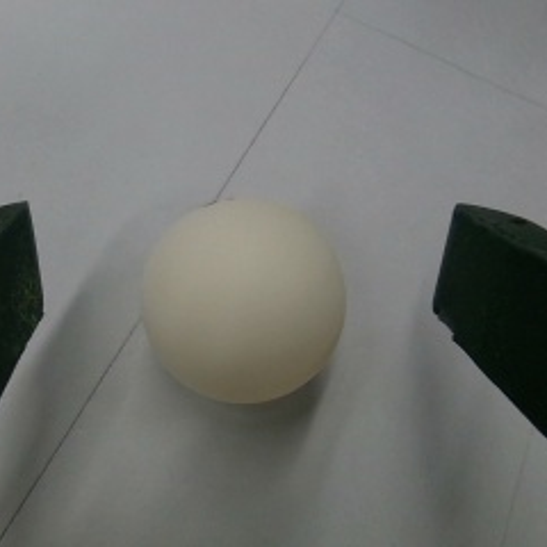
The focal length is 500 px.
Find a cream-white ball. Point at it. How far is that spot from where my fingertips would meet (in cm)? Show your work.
Where the fingertips would meet: at (228, 252), depth ~ 10.8 cm
Cream-white ball: at (242, 301), depth ~ 8.3 cm
Ahead = object depth - fingertip depth = 8.3 - 10.8 = -2.5 cm
Right of the fingertips ~ 0.1 cm
Down from the fingertips ~ 0.9 cm
Distance = sqrt(ahead**2 + right**2 + down**2) = sqrt((-2.5)**2 + 0.1**2 + 0.9**2) = 2.7 cm
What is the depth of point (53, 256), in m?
0.120
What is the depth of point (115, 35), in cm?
14.9
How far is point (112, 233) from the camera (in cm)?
12.4
